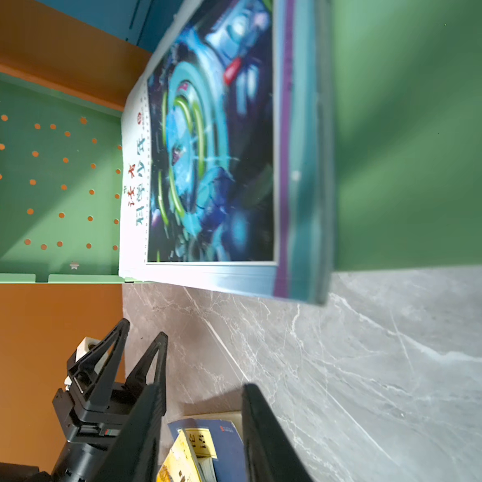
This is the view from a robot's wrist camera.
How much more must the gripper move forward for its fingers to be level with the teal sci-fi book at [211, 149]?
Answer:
Something like 4.3 inches.
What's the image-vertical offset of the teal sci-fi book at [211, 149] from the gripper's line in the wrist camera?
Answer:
Approximately 2.3 inches up.
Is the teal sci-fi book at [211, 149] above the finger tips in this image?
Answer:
Yes.
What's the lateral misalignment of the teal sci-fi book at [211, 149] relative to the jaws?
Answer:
Roughly 0.4 inches right for the teal sci-fi book at [211, 149].
